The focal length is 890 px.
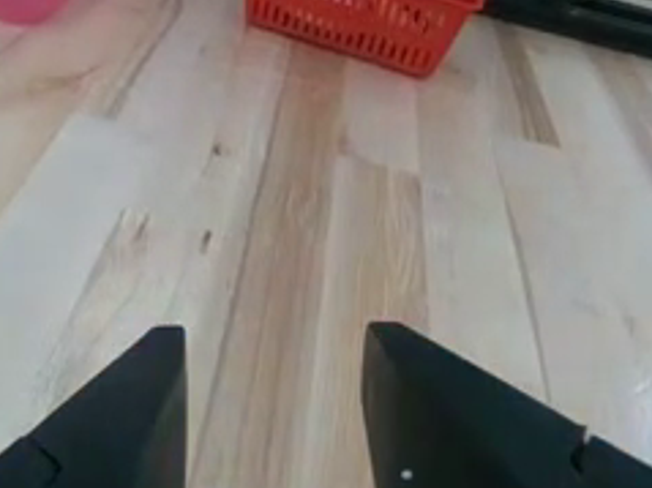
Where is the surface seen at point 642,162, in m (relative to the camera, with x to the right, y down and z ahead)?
(0.189, -0.050, 0.562)

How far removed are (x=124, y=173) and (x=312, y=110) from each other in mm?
140

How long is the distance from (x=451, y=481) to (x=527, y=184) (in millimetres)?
429

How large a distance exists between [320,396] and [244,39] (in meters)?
0.317

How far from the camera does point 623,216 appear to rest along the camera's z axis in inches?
19.49

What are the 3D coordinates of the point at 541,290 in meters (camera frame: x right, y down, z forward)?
(0.094, 0.020, 0.414)

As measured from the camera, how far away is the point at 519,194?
485 mm

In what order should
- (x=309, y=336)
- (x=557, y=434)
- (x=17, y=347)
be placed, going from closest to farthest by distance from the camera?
(x=557, y=434)
(x=17, y=347)
(x=309, y=336)

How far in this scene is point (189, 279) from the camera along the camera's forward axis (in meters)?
0.350

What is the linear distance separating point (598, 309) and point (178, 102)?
0.765ft

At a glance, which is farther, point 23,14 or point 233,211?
point 23,14

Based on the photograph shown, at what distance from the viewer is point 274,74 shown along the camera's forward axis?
0.534 m

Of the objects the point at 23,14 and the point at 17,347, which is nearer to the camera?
the point at 17,347

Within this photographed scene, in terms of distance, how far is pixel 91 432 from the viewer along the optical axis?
73 millimetres

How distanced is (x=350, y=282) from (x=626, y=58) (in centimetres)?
45.1

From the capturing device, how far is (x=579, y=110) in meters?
0.612

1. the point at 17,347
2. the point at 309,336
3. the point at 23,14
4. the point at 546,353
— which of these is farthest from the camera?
the point at 23,14

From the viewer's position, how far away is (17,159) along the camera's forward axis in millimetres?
385

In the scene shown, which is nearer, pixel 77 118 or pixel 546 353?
pixel 546 353

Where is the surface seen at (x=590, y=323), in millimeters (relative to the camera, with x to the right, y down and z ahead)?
(112, 34, 401)

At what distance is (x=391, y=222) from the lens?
426 millimetres

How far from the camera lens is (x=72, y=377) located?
29.0cm

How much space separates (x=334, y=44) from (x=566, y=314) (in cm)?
25.2
